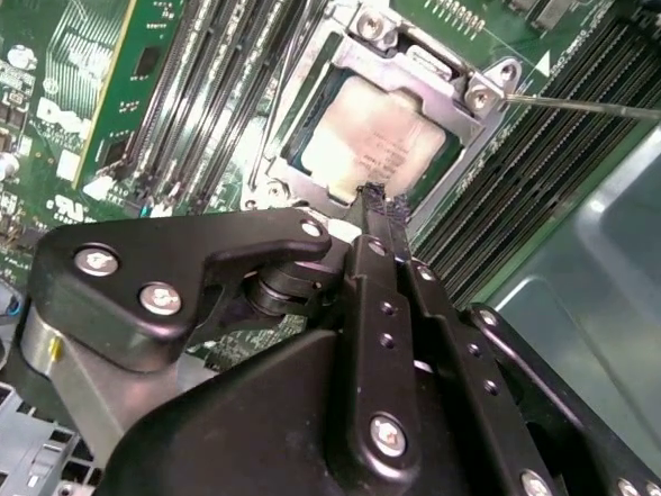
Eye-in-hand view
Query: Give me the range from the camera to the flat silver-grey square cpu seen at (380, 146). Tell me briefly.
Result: Estimated at 16.4 cm.
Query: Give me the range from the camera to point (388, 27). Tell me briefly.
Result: Estimated at 14.6 cm.
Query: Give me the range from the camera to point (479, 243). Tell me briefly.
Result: Estimated at 19.3 cm.
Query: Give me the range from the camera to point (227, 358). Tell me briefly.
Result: Estimated at 23.3 cm.
